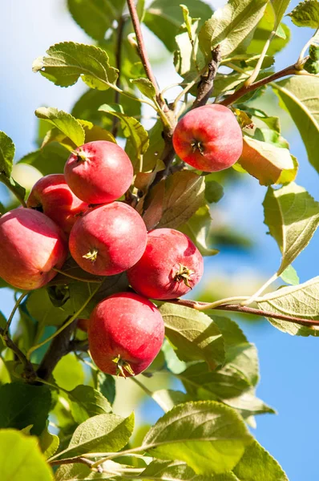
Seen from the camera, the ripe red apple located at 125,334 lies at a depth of 57 centimetres.
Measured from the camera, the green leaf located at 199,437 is 53 centimetres away.
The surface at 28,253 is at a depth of 57 centimetres.
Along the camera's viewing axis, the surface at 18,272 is 57 centimetres out.
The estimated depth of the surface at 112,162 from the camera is 58 centimetres.
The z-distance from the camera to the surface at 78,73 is 65 centimetres.
